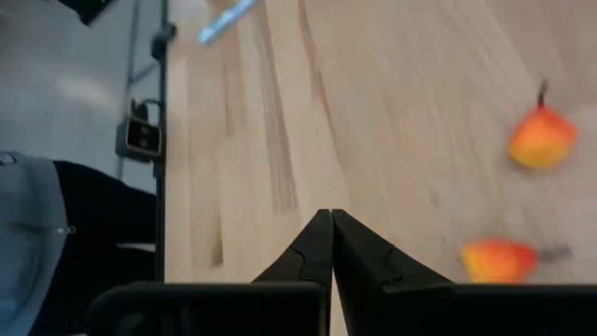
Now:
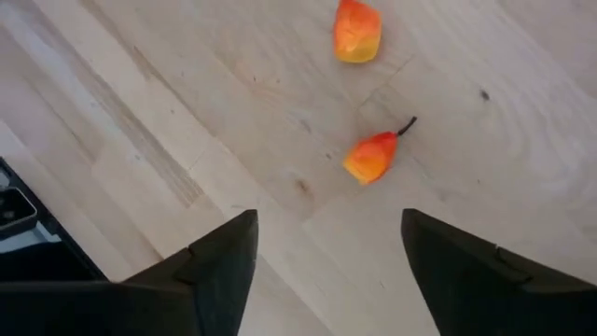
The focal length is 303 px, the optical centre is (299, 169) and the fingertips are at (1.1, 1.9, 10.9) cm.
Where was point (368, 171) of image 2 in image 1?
[492, 270]
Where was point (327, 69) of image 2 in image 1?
[487, 160]
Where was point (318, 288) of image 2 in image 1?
out of view
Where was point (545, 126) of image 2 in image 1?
out of view
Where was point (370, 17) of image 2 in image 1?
[568, 130]
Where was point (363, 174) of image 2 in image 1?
[483, 269]
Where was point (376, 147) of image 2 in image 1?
[510, 254]
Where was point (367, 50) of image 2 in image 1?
[546, 158]
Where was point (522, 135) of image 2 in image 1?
out of view
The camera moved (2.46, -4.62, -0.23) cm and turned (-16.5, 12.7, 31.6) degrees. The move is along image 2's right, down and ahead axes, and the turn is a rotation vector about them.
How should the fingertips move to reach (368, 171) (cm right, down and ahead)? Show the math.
Match in image 1: (492, 270)
Lens distortion: small
Corrected for the turn = (492, 270) rotated by (16.5, -12.7, -31.6) degrees = (408, 93)
Parallax in y = 93 - 171 = -78 px
Pixels from centre = 93 - 169 = -76 px
Depth = (focal length * move down - pixels from centre * move ahead) / parallax = (303 * (-4.62) - (-76) * (-0.23)) / (-78) = (-1399.86 - 17.48) / (-78) = -1417.34 / (-78) = 18.2 cm
Right of the camera = (x - centre x) * depth / focal length = (368 - 299) * 18.2 / 303 = 4.1 cm
Down from the camera = (y - centre y) * depth / focal length = (171 - 169) * 18.2 / 303 = 0.1 cm
From the fingertips = (right, down, depth) - fingertips = (4.1, 0.1, 18.2) - (1.1, 1.9, 10.9) = (3.0, -1.8, 7.3) cm
Would closing now pinch that exact spot? no
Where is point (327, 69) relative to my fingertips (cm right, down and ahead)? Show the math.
Match in image 1: (487, 160)
Lens distortion: small
Corrected for the turn = (487, 160) rotated by (16.5, -12.7, -31.6) degrees = (365, -2)
Parallax in y = -2 - 69 = -71 px
Pixels from centre = -2 - 169 = -171 px
Depth = (focal length * move down - pixels from centre * move ahead) / parallax = (303 * (-4.62) - (-171) * (-0.23)) / (-71) = (-1399.86 - 39.33) / (-71) = -1439.19 / (-71) = 20.3 cm
Right of the camera = (x - centre x) * depth / focal length = (327 - 299) * 20.3 / 303 = 1.9 cm
Down from the camera = (y - centre y) * depth / focal length = (69 - 169) * 20.3 / 303 = -6.7 cm
From the fingertips = (right, down, depth) - fingertips = (1.9, -6.7, 20.3) - (1.1, 1.9, 10.9) = (0.8, -8.6, 9.4) cm
Would closing now pinch that exact spot? no
